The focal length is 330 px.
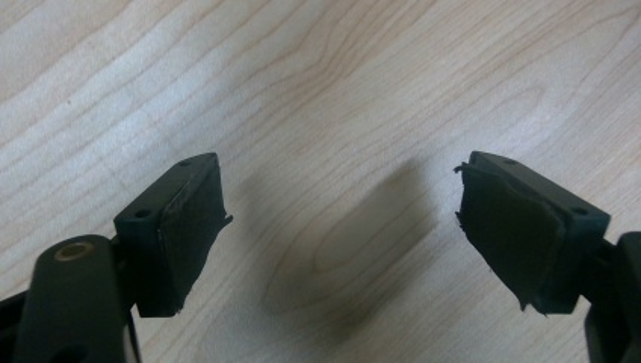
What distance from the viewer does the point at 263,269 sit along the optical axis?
113 mm

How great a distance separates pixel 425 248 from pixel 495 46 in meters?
0.08

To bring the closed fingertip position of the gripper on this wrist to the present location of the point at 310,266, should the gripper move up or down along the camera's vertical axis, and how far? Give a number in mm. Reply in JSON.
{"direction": "down", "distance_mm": 34}

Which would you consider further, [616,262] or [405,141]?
[405,141]

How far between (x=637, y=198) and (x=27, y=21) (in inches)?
8.83

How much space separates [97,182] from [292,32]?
85 mm

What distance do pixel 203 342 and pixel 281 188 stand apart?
5.9 cm

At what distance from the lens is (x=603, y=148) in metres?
0.12

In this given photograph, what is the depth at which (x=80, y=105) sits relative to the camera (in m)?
0.11

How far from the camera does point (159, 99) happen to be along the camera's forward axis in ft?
0.37

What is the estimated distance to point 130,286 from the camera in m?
0.07

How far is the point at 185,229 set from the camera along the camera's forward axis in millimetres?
75

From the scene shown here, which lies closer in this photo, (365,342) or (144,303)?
(144,303)

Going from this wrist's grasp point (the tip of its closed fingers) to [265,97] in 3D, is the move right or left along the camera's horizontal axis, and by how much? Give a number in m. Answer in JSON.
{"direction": "left", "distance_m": 0.024}

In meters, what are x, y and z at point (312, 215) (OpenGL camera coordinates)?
(-0.003, -0.012, -0.114)

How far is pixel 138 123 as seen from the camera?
11.2 cm

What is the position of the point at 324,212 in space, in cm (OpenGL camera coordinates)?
(0.1, -1.1, -11.4)

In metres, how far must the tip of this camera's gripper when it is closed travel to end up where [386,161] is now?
0.02

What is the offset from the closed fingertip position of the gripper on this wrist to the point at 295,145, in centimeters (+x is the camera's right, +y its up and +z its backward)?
(-1.3, 0.8, -0.7)

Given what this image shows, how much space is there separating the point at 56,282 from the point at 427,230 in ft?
0.34

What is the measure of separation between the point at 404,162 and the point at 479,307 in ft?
0.19

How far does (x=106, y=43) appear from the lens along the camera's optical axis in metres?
0.11

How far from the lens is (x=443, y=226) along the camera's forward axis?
0.380ft

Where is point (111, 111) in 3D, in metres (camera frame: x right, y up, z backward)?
(-0.072, 0.024, -0.112)
